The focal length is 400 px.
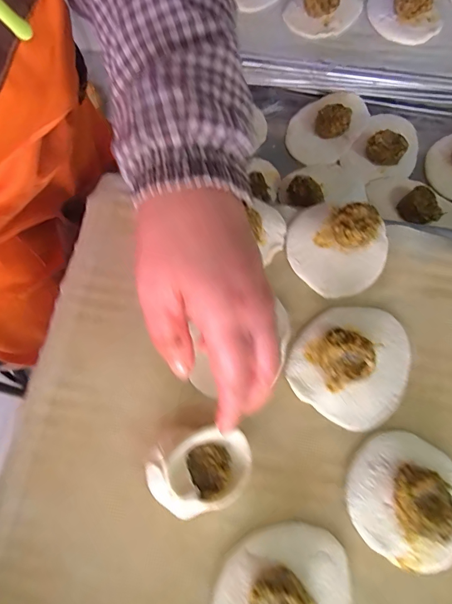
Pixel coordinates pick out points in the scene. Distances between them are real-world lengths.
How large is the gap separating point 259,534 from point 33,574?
16.2cm

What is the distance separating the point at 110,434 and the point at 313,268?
21.9 cm

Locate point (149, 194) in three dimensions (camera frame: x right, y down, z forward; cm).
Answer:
(-3.7, -5.2, 19.2)

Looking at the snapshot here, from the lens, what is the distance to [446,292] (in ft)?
1.152

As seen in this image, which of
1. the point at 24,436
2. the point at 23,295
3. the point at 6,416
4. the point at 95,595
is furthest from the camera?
the point at 6,416

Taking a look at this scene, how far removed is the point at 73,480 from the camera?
312 millimetres

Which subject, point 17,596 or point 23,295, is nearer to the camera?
point 17,596

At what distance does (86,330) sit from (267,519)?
0.206 m

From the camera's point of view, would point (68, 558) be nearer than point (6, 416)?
Yes

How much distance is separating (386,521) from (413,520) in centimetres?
2.2

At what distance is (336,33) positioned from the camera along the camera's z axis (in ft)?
1.500

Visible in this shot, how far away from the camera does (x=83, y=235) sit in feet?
1.228

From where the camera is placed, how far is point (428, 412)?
32.0 centimetres

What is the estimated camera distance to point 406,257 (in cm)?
36.0

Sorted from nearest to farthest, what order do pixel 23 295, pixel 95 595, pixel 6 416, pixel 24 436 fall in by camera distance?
pixel 95 595, pixel 24 436, pixel 23 295, pixel 6 416

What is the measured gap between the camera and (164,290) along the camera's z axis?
199 mm

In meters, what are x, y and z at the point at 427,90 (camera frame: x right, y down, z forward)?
(0.241, -0.253, 0.461)

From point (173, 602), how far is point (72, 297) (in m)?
0.243

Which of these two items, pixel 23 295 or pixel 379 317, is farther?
pixel 23 295

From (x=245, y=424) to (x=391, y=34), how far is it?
1.525 feet

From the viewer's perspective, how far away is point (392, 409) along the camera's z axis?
1.050 ft

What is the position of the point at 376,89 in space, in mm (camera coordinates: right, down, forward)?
(182, -258, 470)

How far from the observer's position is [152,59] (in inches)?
8.39
